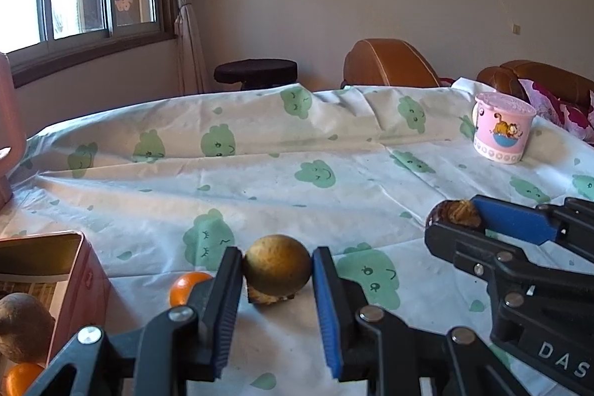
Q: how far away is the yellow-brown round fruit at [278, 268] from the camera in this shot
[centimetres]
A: Its depth is about 10.8 cm.
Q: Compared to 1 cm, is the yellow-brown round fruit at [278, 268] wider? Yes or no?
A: Yes.
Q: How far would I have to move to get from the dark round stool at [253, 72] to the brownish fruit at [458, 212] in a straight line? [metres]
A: Around 1.932 m.
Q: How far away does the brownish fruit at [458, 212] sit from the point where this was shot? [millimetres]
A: About 138 mm from the camera.
